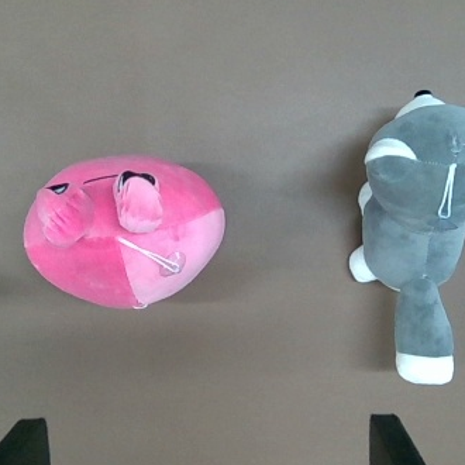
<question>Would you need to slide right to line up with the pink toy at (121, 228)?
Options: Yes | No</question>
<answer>No</answer>
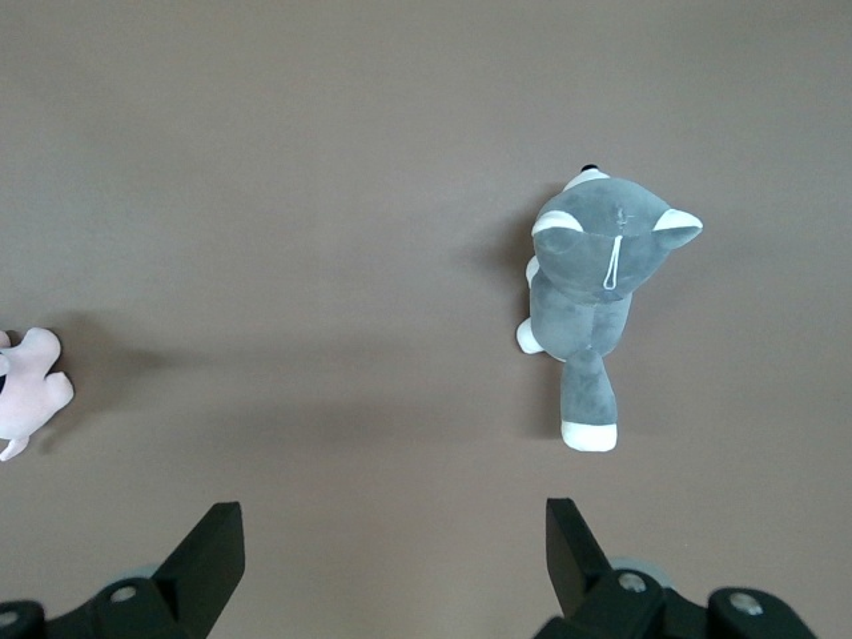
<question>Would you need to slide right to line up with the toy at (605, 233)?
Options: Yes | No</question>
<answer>Yes</answer>
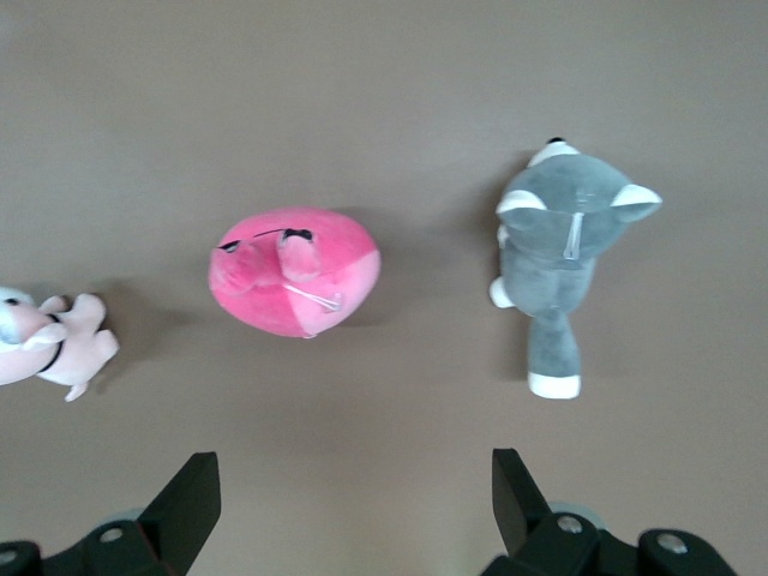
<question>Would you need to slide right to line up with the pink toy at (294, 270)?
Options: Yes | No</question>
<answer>No</answer>
